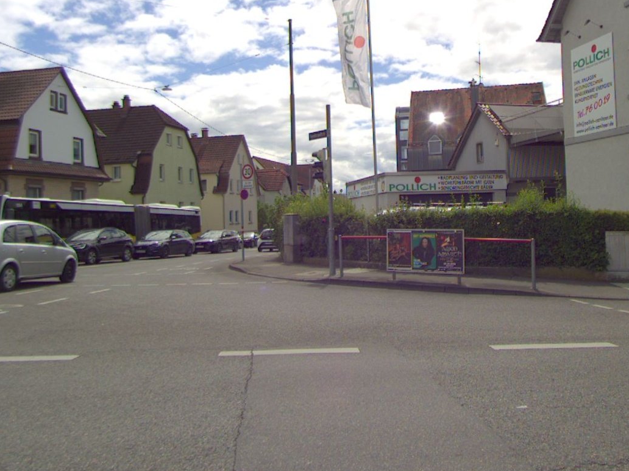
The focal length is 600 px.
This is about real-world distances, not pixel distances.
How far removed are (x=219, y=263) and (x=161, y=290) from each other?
8.80 meters

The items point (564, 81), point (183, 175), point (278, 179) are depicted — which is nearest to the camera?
point (564, 81)

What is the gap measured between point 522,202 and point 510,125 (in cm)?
1287

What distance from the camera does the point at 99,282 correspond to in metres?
14.8

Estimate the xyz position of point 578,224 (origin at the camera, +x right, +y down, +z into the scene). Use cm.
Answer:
(601, -22, 1328)

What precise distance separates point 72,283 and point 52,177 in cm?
2446

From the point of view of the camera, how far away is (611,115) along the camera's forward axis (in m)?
18.8

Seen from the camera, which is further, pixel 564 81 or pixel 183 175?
pixel 183 175

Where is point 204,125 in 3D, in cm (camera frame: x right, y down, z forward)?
(-1178, -1145, 6513)

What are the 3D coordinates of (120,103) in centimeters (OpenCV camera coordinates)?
(-1612, -1067, 5064)

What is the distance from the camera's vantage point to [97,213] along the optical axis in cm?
3260

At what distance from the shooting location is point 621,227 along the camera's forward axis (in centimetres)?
1301

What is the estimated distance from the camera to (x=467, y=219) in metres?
14.3

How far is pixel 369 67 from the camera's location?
25.6 m

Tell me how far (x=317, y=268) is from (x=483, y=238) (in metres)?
4.39

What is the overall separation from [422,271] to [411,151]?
125ft

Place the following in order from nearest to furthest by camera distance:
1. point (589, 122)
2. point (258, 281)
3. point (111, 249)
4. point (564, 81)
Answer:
point (258, 281)
point (589, 122)
point (564, 81)
point (111, 249)

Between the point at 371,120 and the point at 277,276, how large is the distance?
41.0 feet

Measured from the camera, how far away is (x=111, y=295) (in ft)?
38.3

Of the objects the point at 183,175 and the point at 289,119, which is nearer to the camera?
the point at 289,119

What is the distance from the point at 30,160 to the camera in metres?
34.3

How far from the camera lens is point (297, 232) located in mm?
19826

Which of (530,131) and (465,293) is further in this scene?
(530,131)
